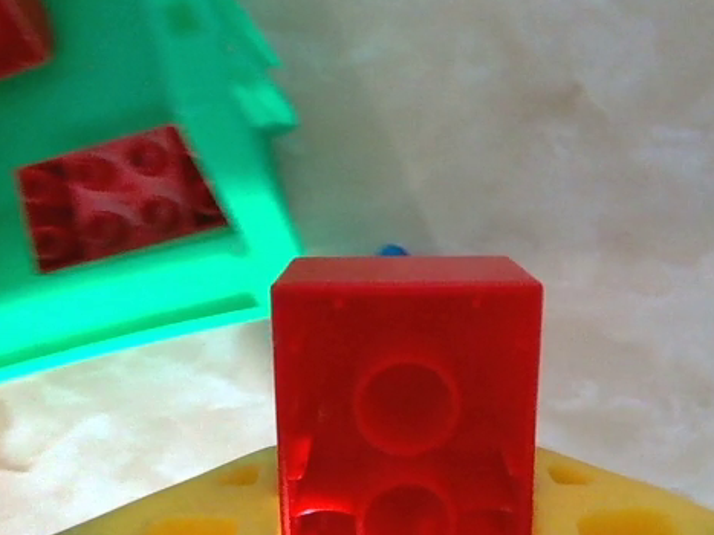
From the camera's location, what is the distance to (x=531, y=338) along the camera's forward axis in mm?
61

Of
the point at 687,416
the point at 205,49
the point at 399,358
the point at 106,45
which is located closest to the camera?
the point at 399,358

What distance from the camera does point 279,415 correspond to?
6.5 cm

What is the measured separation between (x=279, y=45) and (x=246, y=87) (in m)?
0.071

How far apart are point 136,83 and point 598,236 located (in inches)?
5.85

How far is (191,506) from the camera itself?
0.239ft

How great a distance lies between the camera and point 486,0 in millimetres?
177

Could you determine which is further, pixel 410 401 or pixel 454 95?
pixel 454 95

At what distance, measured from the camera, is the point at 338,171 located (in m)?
0.184

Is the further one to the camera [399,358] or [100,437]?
[100,437]

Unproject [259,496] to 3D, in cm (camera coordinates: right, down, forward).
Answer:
(-1.2, 2.8, 7.5)

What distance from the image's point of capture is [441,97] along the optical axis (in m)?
0.179

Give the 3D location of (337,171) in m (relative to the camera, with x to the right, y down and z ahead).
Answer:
(-0.006, -0.029, 0.184)

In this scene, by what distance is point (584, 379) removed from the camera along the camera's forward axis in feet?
0.570

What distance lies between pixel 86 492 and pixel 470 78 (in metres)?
0.177

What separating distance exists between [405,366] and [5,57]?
0.592ft

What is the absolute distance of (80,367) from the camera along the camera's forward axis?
0.197 m

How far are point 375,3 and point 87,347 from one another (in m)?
0.128

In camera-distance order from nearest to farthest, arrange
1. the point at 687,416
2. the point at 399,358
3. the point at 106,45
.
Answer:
1. the point at 399,358
2. the point at 687,416
3. the point at 106,45

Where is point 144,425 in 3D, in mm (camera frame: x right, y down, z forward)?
(-67, 50, 194)

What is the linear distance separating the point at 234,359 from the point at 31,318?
0.059 meters

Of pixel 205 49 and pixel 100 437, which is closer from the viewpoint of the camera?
pixel 205 49

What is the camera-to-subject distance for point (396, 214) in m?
0.181
